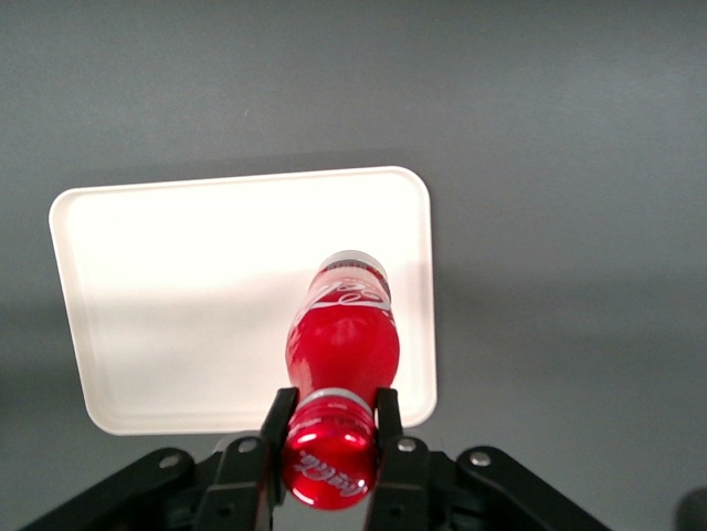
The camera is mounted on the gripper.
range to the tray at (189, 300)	44.0 cm
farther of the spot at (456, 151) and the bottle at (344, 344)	the spot at (456, 151)
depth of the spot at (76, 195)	42.5 cm
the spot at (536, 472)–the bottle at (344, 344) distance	41.4 cm
